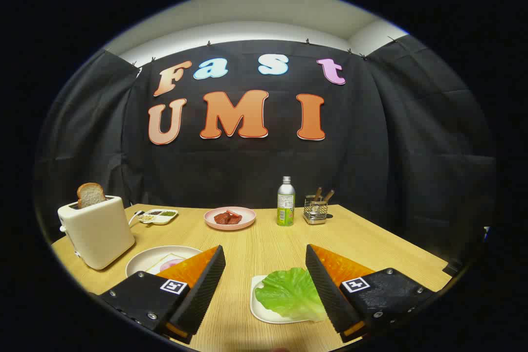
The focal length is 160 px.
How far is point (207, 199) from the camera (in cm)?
88.2
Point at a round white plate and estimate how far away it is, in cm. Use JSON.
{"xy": [147, 258], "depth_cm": 25.2}
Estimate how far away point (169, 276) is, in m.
0.08
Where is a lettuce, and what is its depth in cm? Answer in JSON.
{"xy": [286, 296], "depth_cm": 20.2}
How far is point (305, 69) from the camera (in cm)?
71.8
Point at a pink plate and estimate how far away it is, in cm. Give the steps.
Location: (245, 211)
Endpoints: (205, 220), (256, 216)
Span in pixels = sqrt((256 - 205)^2 + (220 - 216)^2) = 51 px
True span ≈ 20.5 cm
Distance from the camera = focal length * true span / span in pixels = 160 * 20.5 / 51 = 64.3 cm
